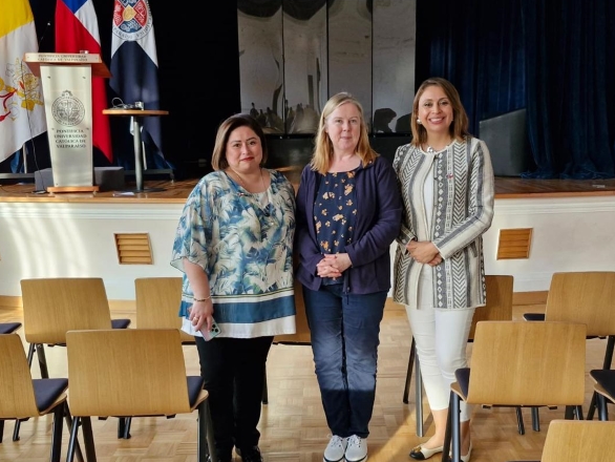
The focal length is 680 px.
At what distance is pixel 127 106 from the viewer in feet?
20.0

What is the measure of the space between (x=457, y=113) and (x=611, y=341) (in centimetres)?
133

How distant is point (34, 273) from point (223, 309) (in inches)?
135

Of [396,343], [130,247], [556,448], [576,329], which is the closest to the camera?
[556,448]

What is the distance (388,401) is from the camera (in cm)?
343

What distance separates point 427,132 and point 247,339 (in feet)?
3.42

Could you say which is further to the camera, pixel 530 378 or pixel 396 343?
pixel 396 343

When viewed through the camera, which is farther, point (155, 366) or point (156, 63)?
point (156, 63)

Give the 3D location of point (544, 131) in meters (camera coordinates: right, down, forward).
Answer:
(2.76, -1.15, 7.90)

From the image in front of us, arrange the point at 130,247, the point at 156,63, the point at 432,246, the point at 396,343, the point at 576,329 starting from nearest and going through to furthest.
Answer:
the point at 576,329, the point at 432,246, the point at 396,343, the point at 130,247, the point at 156,63

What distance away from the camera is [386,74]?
29.6 feet

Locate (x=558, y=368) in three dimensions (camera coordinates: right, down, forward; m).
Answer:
(0.80, 0.43, 2.14)

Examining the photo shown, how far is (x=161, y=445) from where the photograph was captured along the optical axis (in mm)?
2962

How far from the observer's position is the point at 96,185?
5.85 meters

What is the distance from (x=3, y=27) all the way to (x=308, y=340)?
5.23 metres

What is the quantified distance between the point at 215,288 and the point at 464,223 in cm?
94

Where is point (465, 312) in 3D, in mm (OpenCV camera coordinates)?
(592, 305, 2540)

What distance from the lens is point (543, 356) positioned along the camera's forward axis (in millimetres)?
2127

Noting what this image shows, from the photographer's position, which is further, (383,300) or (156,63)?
(156,63)

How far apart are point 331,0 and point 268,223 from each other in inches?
280

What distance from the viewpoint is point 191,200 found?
2388 mm

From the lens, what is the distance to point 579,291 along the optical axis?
2845 millimetres

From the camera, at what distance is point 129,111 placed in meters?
5.68
